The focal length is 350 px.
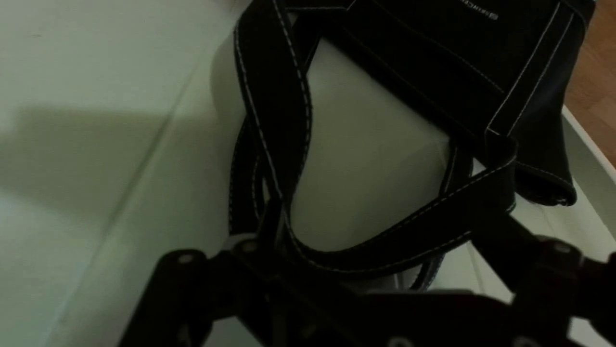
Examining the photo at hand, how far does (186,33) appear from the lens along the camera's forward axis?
27.6 cm

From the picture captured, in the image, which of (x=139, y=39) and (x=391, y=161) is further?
(x=391, y=161)

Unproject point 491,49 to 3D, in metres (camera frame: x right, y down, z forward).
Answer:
(0.224, -0.156, 0.438)

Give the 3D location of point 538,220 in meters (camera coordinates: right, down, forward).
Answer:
(0.260, 0.052, 0.402)

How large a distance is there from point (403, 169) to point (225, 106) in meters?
0.17

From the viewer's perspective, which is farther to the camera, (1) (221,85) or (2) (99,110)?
(1) (221,85)

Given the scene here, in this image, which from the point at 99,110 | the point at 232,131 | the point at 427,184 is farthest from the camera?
the point at 427,184

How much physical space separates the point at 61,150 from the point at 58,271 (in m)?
0.06

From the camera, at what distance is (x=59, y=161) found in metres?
0.17

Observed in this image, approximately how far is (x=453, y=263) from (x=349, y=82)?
20.6cm

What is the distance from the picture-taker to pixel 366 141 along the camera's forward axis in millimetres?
319

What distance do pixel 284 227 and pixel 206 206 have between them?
5.5 centimetres

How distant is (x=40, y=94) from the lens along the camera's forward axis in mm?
181

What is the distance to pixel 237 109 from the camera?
0.25 meters

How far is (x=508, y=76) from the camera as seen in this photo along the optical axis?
433 mm

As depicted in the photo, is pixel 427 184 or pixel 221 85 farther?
pixel 427 184

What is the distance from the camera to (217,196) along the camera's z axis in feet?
0.65

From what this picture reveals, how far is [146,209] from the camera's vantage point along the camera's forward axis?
0.567 ft

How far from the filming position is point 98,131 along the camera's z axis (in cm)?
18.5

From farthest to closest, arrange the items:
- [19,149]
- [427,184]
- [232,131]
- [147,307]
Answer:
[427,184], [232,131], [19,149], [147,307]

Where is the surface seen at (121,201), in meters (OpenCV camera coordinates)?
(-0.090, 0.013, 0.169)

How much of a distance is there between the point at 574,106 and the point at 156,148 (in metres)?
1.10

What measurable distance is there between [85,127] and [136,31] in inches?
3.97
